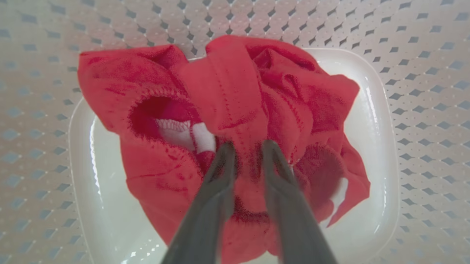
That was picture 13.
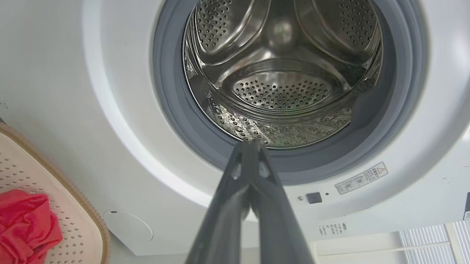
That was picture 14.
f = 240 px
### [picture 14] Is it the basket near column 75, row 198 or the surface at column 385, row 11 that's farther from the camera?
The basket near column 75, row 198

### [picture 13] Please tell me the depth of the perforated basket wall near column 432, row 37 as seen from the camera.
About 14.0 cm

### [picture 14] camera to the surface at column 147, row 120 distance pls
About 38.3 cm

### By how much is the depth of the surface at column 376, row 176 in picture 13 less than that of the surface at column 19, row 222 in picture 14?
13.8 cm

